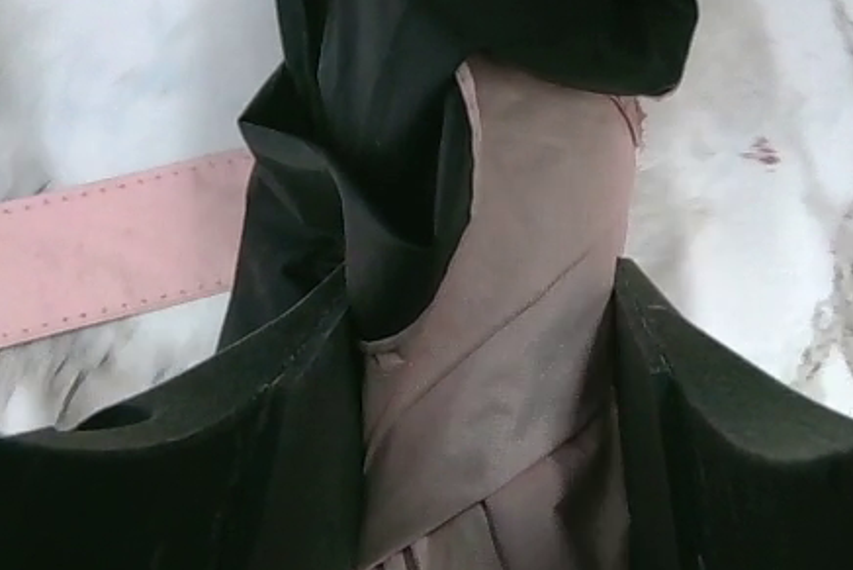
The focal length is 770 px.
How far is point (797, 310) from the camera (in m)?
0.18
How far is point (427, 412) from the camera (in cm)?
11.0
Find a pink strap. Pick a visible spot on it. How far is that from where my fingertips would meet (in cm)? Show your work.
Where the fingertips would meet: pixel (496, 278), depth ≈ 14.9 cm
Pink strap: pixel (18, 271), depth ≈ 15.6 cm
Ahead = object depth - fingertip depth = 15.6 - 14.9 = 0.7 cm
Right of the fingertips ≈ -9.9 cm
Down from the fingertips ≈ 0.0 cm
Straight-line distance = sqrt(ahead^2 + right^2 + down^2) = sqrt(0.7^2 + (-9.9)^2 + 0.0^2) = 9.9 cm
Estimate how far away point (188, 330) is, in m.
0.16
